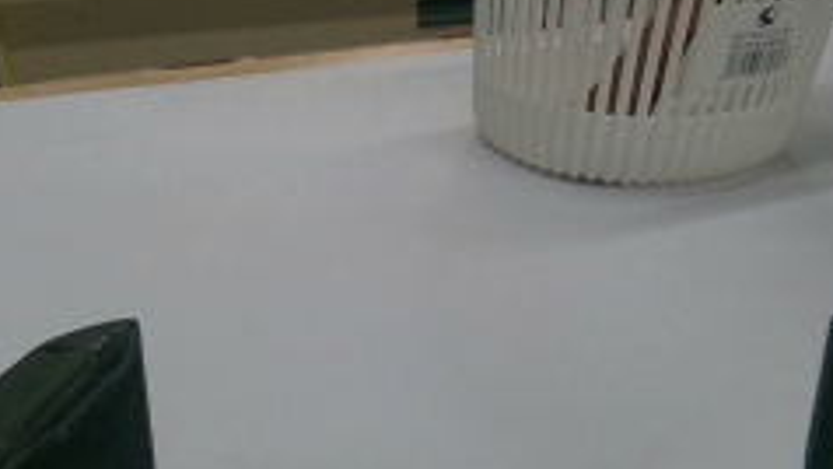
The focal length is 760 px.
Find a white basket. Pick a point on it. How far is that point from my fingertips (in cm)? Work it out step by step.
Where the fingertips would meet: pixel (461, 358), depth ≈ 11.4 cm
White basket: pixel (656, 19), depth ≈ 27.0 cm
Forward = object depth − fingertip depth = 27.0 − 11.4 = 15.6 cm
Right of the fingertips ≈ 8.3 cm
Down from the fingertips ≈ -11.0 cm
Distance = √(forward² + right² + down²) = √(15.6² + 8.3² + (-11.0)²) = 20.8 cm
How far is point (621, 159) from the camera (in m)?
0.303
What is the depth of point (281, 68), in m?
0.485
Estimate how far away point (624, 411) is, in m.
0.201
